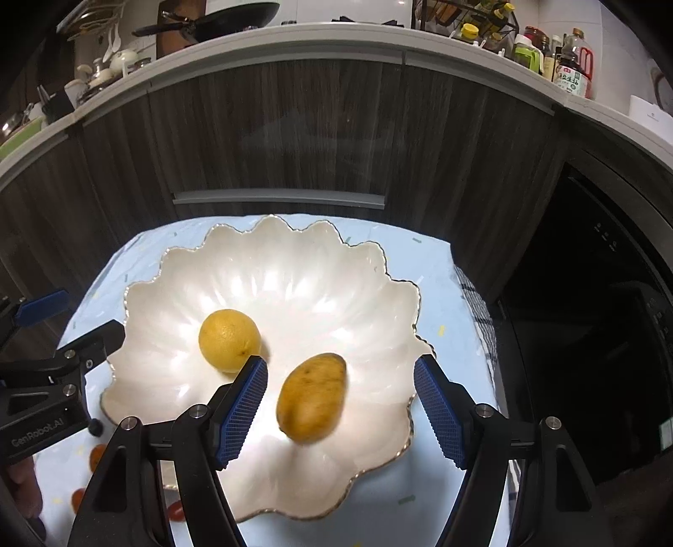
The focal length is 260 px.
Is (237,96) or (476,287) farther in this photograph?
(476,287)

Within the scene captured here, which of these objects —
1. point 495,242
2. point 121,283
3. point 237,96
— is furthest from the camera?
point 495,242

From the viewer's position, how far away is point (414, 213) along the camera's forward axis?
58.0cm

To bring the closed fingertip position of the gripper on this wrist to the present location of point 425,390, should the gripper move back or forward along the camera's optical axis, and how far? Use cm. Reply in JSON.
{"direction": "back", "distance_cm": 3.0}

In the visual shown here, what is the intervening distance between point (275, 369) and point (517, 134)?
0.614 m

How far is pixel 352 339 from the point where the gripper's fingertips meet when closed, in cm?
11.2

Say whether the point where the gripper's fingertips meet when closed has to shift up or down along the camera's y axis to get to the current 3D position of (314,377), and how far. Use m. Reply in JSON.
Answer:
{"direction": "down", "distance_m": 0.029}

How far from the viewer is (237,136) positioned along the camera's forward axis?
46.7 centimetres

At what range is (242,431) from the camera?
0.080m

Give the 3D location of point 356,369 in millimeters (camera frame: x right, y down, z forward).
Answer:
(14, 69, 221)

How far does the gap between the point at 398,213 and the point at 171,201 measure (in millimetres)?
621

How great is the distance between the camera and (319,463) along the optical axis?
0.521 ft

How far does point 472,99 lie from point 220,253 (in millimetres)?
523

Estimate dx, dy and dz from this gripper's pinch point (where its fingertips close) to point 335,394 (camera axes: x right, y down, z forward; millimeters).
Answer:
(-5, 39, 48)

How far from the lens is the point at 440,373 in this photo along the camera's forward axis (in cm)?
9.6

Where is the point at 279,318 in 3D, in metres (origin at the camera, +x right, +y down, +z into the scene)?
(-0.062, 0.029, 0.263)

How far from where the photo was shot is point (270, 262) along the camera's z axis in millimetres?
278

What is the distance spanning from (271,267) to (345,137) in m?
0.351

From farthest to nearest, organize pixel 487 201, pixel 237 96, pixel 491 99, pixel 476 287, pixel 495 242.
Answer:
pixel 476 287 > pixel 495 242 > pixel 487 201 > pixel 237 96 > pixel 491 99

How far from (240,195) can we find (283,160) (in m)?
0.142

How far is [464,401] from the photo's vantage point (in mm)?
78

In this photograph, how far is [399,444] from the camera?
12.9 centimetres

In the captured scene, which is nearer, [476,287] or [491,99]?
[491,99]

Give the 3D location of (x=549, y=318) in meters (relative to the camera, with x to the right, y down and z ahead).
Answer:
(0.476, 0.065, 0.445)

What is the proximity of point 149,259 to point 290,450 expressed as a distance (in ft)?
1.111

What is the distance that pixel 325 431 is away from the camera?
165mm

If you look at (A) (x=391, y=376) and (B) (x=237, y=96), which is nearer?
(A) (x=391, y=376)
